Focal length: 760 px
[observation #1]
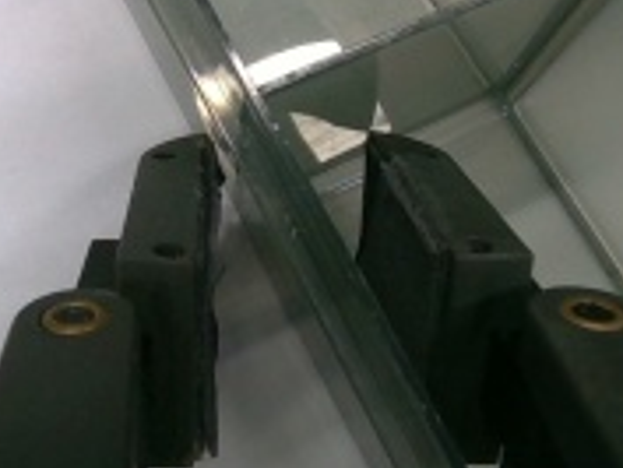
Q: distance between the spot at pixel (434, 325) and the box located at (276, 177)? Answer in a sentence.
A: The distance from the spot at pixel (434, 325) to the box located at (276, 177) is 0.8 inches.
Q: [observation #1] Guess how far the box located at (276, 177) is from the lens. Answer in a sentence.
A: Relative to the camera, the box located at (276, 177) sits at a depth of 2.9 inches.
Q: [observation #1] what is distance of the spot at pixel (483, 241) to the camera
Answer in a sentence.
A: The spot at pixel (483, 241) is at a depth of 3.0 inches.
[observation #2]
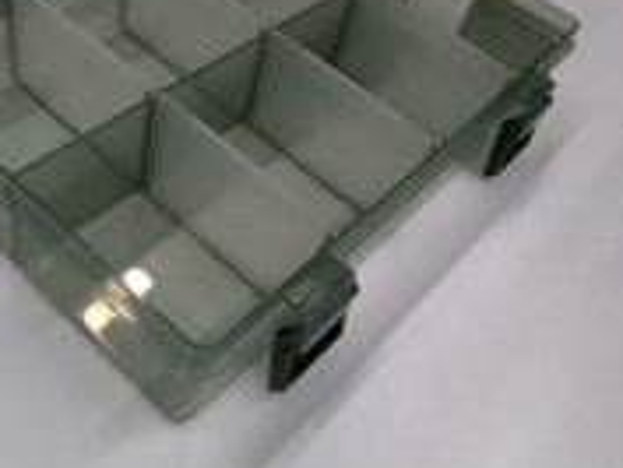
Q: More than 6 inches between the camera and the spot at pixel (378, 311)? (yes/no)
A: Yes
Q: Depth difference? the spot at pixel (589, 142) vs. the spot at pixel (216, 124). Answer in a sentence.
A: The spot at pixel (589, 142) sits deeper in the scene than the spot at pixel (216, 124), by 2.4 inches.
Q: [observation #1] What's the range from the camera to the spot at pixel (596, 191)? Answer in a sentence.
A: The spot at pixel (596, 191) has a depth from the camera of 4.5 inches.
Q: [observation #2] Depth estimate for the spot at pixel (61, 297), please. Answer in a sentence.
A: In camera coordinates, the spot at pixel (61, 297) has a depth of 7.7 inches.
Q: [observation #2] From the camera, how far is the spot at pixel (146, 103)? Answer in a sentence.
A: Measured from the camera, the spot at pixel (146, 103) is 7.8 inches away.
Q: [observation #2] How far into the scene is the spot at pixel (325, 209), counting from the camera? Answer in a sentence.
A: The camera depth at the spot at pixel (325, 209) is 9.7 inches.
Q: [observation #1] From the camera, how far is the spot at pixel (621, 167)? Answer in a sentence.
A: Seen from the camera, the spot at pixel (621, 167) lies at a depth of 4.2 inches.
